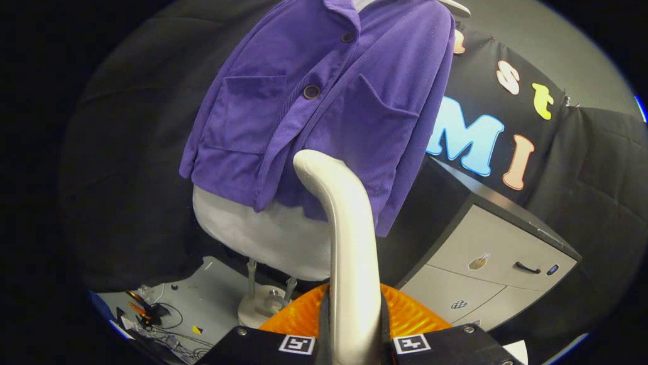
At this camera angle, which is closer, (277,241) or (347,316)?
(347,316)

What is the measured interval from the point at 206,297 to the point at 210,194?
3.193ft

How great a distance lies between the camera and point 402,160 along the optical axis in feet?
0.89

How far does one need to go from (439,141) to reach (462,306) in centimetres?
64.2

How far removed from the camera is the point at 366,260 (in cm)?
10.9

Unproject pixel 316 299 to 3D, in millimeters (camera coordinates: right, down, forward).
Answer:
(-7, 78, 102)

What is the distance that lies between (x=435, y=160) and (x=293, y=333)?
48.1cm

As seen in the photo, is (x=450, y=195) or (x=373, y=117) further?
(x=450, y=195)

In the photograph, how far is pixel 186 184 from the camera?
2.439ft

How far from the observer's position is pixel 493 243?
0.760ft

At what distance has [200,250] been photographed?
0.87 metres

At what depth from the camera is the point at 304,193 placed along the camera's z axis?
0.26 meters

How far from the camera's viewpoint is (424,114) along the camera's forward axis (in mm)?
256

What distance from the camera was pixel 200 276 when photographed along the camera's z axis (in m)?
0.93

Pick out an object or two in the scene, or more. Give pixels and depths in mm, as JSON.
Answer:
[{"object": "garment steamer", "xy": [348, 245], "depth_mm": 116}, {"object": "white garment", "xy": [259, 230], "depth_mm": 302}]

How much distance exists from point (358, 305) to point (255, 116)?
0.28 m

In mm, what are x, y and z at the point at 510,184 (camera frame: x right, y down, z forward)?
(818, -9, 637)

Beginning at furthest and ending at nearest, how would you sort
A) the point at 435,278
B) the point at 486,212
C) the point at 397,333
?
the point at 435,278 → the point at 486,212 → the point at 397,333
